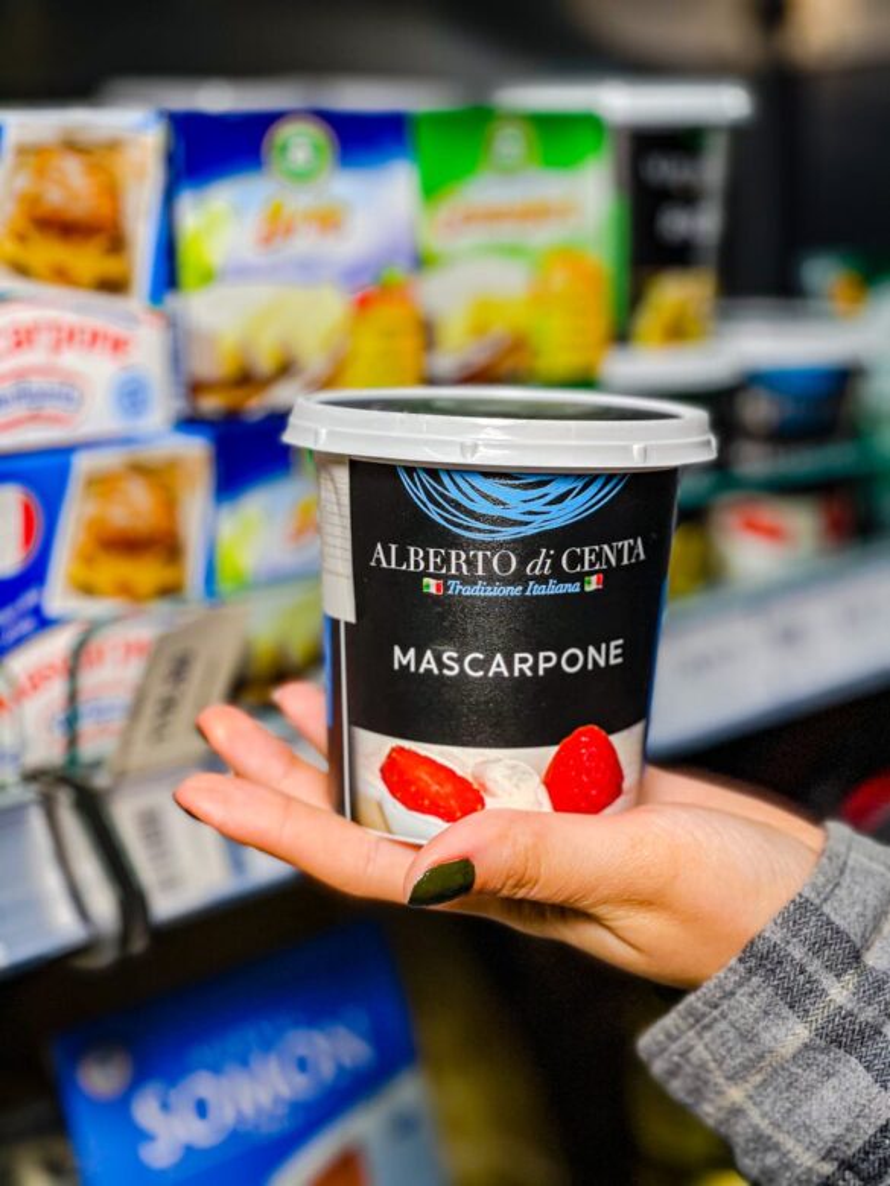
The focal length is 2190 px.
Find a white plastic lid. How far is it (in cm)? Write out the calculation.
Pixel: (501, 429)
Edge pixels: (291, 420), (711, 435)
Size in pixels = sqrt((711 - 291)^2 + (435 - 420)^2) = 420 px
Physical size: about 10.9 cm
Depth = focal length * physical size / size in pixels = 2190 * 10.9 / 420 = 56.8 cm
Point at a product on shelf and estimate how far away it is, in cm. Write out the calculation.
Pixel: (492, 595)
Edge pixels: (458, 817), (522, 391)
Size in pixels = sqrt((522 - 458)^2 + (817 - 391)^2) = 431 px
Physical size: about 11.3 cm
Depth = focal length * physical size / size in pixels = 2190 * 11.3 / 431 = 57.4 cm
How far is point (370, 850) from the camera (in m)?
0.583
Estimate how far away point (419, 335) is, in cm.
76.8
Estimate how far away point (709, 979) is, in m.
0.592
